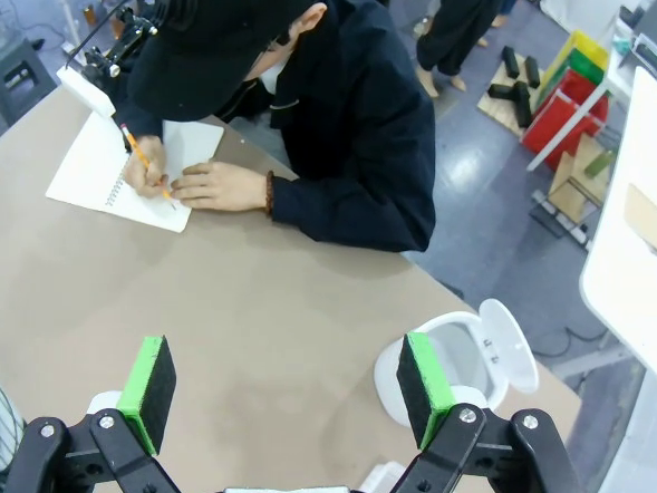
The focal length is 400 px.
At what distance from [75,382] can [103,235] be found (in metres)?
0.234

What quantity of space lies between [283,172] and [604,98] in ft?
6.112

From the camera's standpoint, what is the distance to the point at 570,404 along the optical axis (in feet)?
1.912

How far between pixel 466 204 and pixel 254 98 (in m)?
1.287

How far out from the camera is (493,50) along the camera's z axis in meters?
2.342

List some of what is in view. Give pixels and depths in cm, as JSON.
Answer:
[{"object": "white bin", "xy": [462, 356], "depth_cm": 52.5}]

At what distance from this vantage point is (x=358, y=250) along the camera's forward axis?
63.4cm

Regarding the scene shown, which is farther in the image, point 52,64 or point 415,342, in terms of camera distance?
point 52,64

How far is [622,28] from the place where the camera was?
4.708 ft

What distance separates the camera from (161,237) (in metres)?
0.594

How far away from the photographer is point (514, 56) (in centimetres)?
221.4

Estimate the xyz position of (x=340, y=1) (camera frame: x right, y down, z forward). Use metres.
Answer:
(0.019, -0.354, 0.514)

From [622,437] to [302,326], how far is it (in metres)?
1.805

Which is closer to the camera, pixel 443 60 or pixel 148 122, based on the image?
pixel 148 122

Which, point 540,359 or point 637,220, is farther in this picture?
point 540,359

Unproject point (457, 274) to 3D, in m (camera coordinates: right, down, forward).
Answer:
(0.542, 0.118, 1.644)

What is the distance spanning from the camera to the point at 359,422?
53.1cm

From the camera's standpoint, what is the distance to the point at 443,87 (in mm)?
2076
